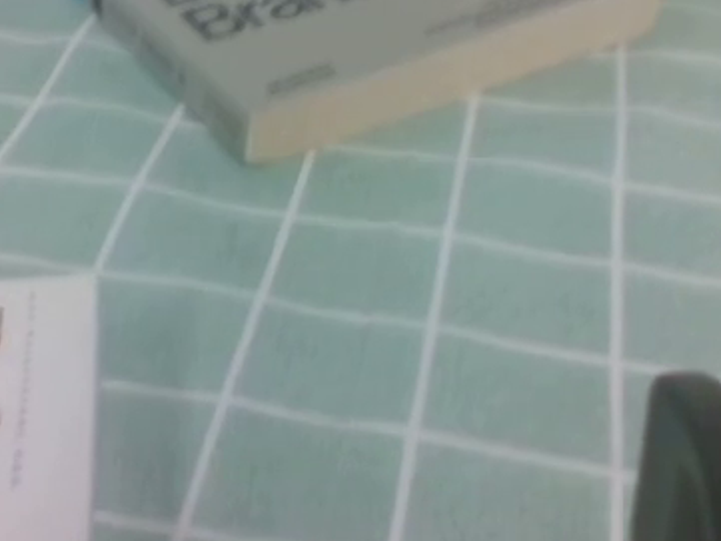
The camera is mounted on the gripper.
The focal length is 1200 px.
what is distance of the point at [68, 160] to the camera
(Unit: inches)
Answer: 14.6 in.
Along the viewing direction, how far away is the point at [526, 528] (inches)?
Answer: 10.8 in.
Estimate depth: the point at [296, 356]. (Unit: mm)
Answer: 311 mm.
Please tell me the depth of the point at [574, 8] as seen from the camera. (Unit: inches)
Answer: 16.3 in.
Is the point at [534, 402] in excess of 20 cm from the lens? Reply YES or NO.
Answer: YES.
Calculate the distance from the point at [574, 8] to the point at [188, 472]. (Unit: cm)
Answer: 22.1 cm.
